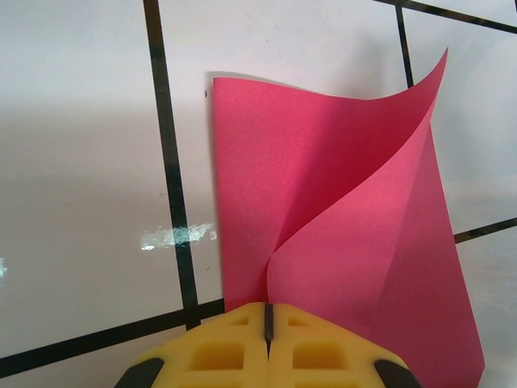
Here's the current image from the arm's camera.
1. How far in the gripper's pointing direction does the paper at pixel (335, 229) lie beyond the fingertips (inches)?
0.9in
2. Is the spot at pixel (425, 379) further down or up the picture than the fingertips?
down
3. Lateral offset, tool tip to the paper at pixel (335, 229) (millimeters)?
right 21mm
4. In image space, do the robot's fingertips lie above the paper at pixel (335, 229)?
no
